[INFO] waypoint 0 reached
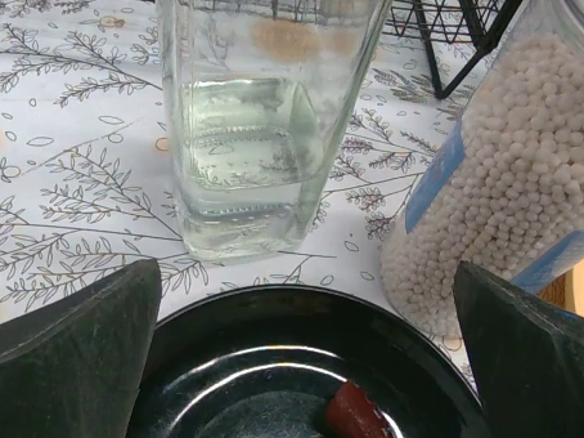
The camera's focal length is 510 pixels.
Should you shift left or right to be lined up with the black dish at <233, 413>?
left
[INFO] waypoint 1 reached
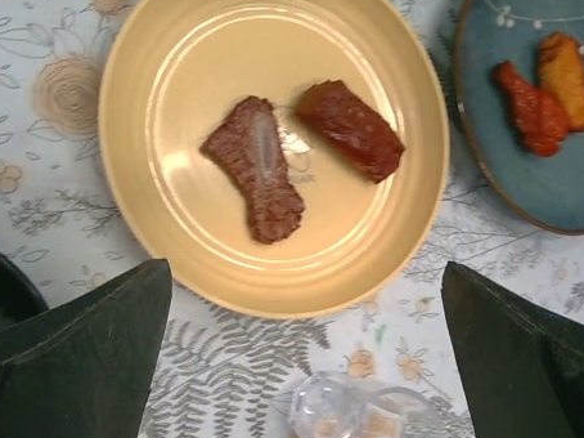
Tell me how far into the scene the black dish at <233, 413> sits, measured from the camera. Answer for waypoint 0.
~17.3 centimetres
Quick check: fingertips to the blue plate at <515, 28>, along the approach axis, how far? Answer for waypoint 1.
~25.3 centimetres
